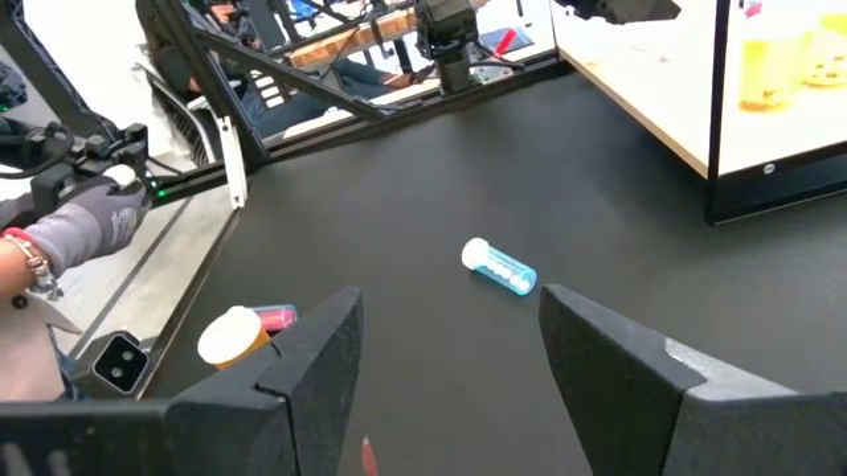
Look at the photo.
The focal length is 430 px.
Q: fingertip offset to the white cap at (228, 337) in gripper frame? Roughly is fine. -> Left 15 centimeters, down 13 centimeters, forward 17 centimeters.
